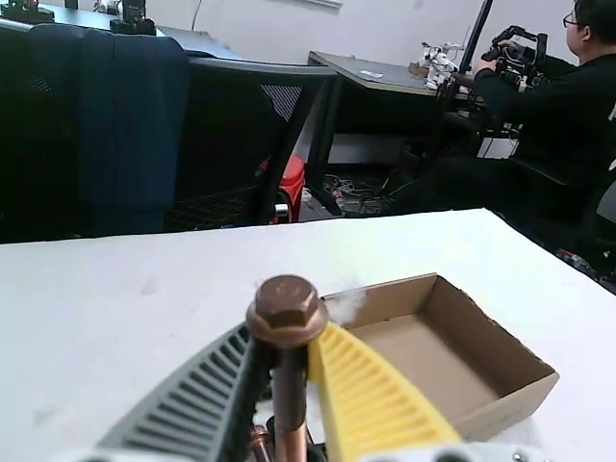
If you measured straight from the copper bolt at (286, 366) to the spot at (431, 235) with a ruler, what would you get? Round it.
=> 0.64 m
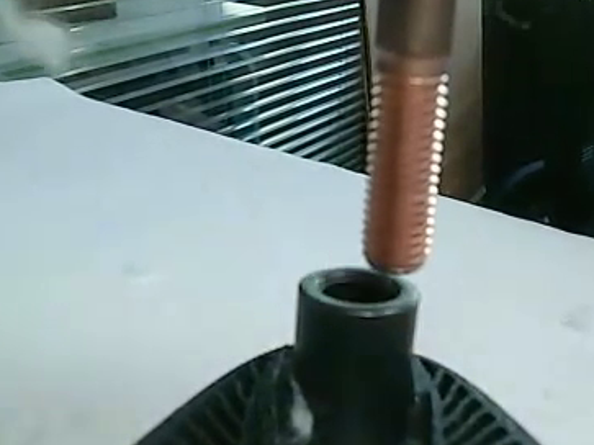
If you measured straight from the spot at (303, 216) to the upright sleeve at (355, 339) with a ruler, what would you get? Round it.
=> 0.40 m
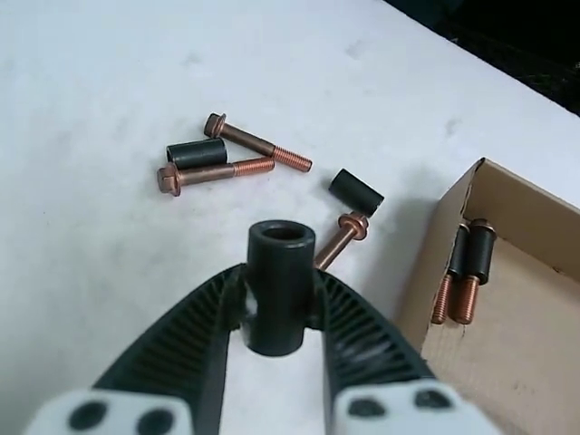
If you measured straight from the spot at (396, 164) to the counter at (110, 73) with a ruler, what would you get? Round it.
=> 0.22 m
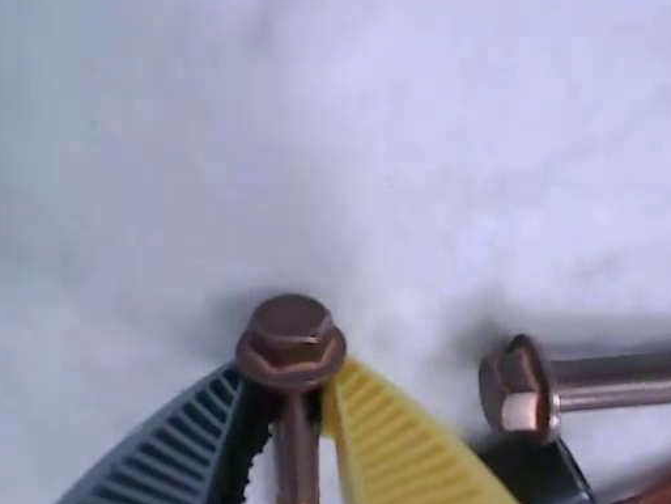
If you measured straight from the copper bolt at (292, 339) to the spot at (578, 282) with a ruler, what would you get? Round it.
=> 0.06 m
